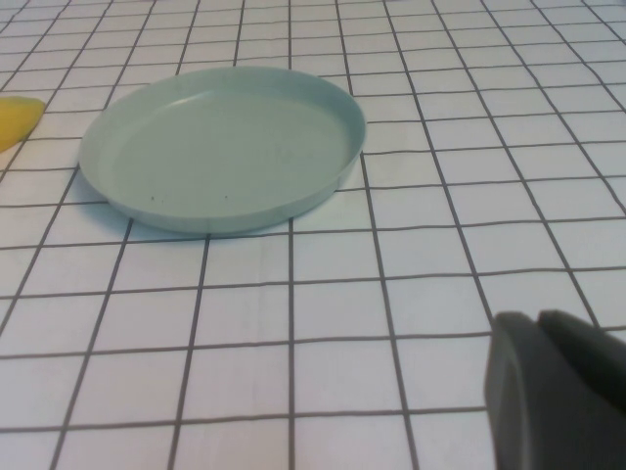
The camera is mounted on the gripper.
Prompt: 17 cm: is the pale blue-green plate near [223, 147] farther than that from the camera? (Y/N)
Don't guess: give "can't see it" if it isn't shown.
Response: Y

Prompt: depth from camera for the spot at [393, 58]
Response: That's 53.3 cm.

